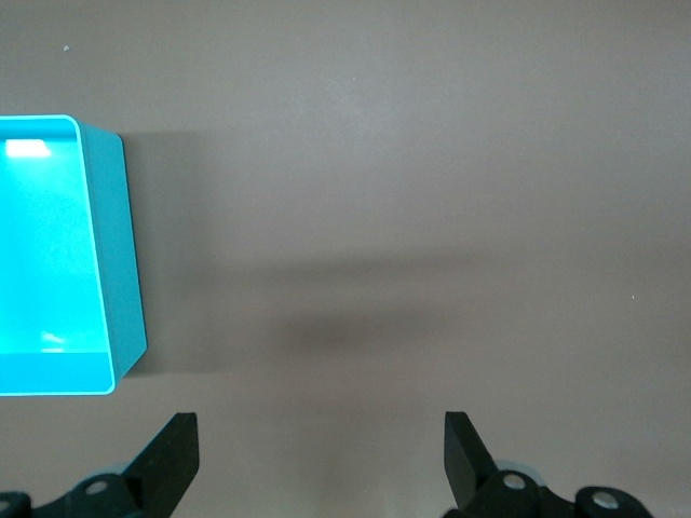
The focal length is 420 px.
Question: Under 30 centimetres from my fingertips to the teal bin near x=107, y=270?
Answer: nope

